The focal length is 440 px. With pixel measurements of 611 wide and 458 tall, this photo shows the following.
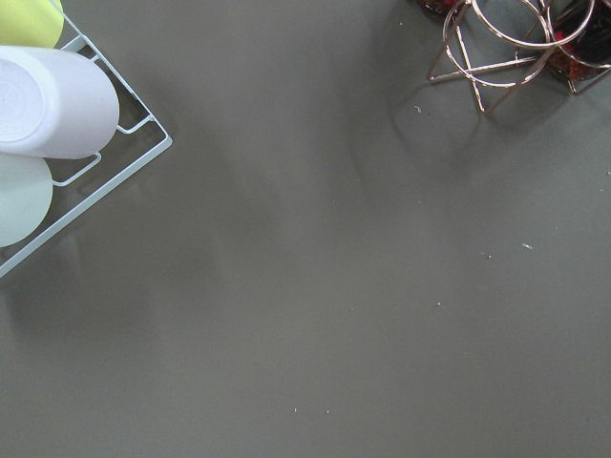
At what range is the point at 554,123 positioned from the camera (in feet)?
1.34

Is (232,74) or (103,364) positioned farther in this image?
(232,74)

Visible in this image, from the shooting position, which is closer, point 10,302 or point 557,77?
point 10,302

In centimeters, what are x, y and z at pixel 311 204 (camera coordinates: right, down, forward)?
(0.5, -2.4, 39.5)

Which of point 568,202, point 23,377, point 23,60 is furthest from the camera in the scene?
point 568,202

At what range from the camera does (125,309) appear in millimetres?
381

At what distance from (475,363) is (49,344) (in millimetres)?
362

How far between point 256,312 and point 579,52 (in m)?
0.34

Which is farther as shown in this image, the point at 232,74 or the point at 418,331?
the point at 232,74

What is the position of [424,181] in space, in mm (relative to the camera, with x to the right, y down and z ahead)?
(106, -45, 399)

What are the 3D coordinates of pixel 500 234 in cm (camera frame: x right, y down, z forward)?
(17.2, 0.2, 39.3)

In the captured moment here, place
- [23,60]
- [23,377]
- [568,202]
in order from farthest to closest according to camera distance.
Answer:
[568,202], [23,377], [23,60]

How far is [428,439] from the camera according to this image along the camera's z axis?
1.204ft

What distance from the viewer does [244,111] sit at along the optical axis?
407 millimetres

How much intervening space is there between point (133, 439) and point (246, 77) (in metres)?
0.33

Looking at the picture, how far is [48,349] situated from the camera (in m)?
0.38

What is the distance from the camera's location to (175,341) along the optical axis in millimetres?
377

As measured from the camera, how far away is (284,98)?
16.11 inches

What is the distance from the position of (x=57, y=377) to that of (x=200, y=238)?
0.544 feet

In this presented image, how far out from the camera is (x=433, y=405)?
37.1 cm

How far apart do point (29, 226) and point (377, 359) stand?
283 millimetres

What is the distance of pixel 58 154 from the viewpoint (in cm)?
28.7

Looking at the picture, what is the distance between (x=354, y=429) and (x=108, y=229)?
0.27m
